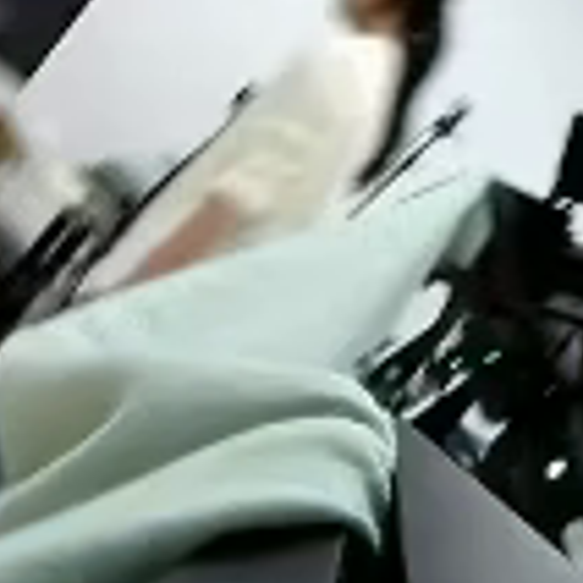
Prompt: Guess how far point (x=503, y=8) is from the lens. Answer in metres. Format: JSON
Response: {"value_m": 3.617}

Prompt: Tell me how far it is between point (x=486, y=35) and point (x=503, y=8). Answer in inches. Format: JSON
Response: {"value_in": 3.5}

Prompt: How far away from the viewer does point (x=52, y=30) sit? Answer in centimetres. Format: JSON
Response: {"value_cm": 262.9}

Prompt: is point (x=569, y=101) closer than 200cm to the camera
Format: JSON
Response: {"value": false}

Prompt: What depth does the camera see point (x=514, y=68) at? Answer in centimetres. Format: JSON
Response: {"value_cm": 362.9}

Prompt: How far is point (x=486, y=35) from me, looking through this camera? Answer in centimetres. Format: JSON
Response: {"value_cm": 362.6}

